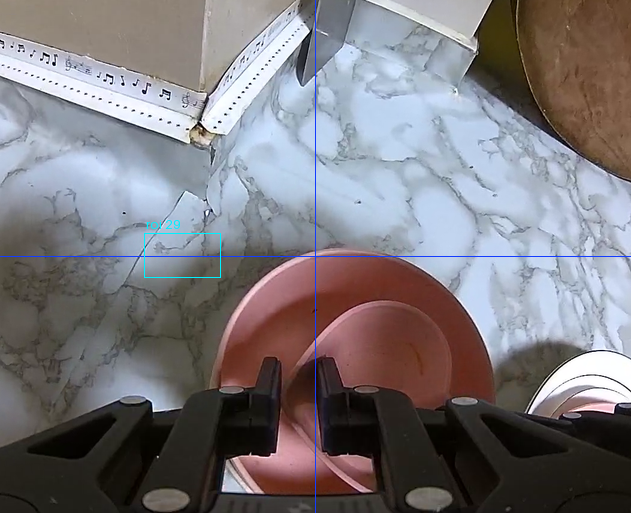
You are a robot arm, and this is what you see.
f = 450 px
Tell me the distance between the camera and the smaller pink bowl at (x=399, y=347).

18.3 cm

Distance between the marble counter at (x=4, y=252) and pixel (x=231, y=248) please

14.9 cm

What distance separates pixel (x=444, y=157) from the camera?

36.6 cm

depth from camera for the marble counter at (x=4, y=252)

23.4 cm

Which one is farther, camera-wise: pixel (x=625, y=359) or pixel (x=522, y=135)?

Pixel (x=522, y=135)

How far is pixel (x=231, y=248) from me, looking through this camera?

27.5 cm

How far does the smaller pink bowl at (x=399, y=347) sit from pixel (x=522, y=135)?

33.9 cm

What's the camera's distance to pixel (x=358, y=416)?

10.8 cm

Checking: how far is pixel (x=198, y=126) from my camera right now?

24.5 cm

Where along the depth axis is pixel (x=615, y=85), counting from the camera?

34.6 cm

